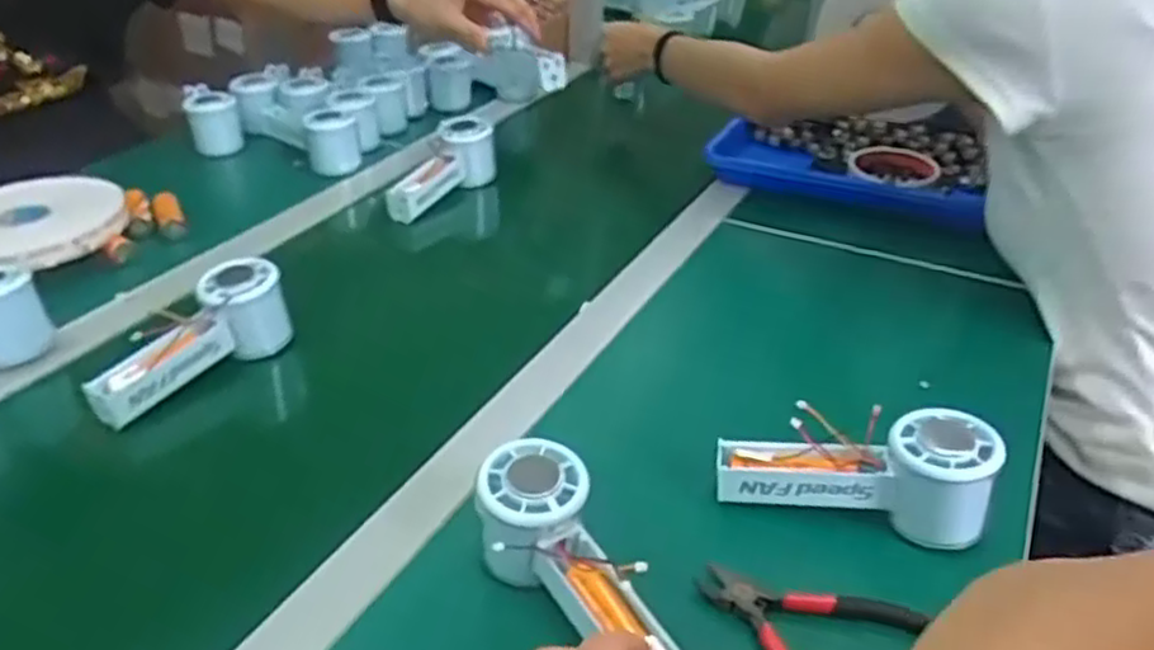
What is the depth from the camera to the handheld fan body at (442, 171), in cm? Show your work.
Opposite edges: (385, 193), (494, 138)
True span across the view: about 12.7 cm
Apparent span = sqrt((494 - 385)^2 + (193 - 138)^2) = 122 px
Focal length: about 860 px
Distance = focal length * true span / apparent span = 860 * 12.7 / 122 = 89.5 cm
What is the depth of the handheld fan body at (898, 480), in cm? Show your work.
Opposite edges: (716, 441), (990, 502)
True span across the view: about 16.2 cm
Apparent span = sqrt((990 - 716)^2 + (502 - 441)^2) = 281 px
Distance = focal length * true span / apparent span = 860 * 16.2 / 281 = 49.6 cm
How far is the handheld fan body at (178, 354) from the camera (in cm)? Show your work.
Opposite edges: (81, 390), (282, 293)
True span across the view: about 16.0 cm
Apparent span = sqrt((282 - 81)^2 + (390 - 293)^2) = 223 px
Distance = focal length * true span / apparent span = 860 * 16.0 / 223 = 61.7 cm
